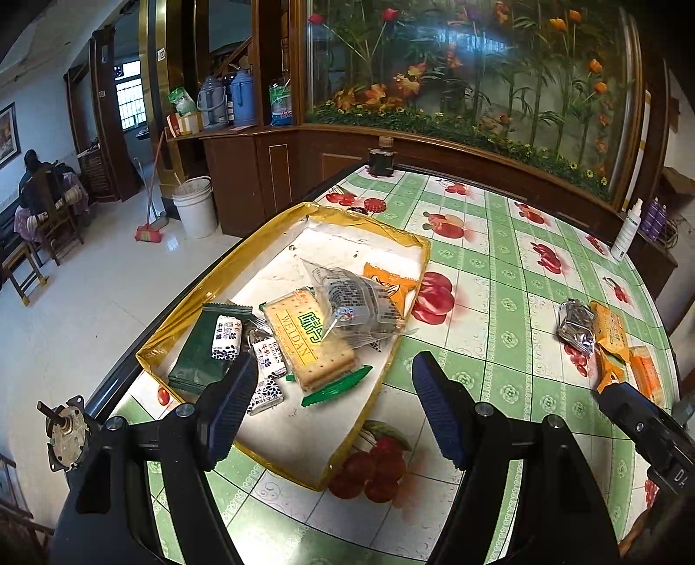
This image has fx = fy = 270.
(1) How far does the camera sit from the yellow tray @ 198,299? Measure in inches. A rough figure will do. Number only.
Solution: 10
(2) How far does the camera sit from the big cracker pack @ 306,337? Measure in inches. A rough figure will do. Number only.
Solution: 8
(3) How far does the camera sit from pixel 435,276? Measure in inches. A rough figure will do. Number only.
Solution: 13
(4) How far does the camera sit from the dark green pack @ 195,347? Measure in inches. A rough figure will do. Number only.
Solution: 8
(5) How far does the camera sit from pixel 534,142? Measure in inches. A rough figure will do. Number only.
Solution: 35
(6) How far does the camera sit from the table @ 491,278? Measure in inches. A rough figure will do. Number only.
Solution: 13
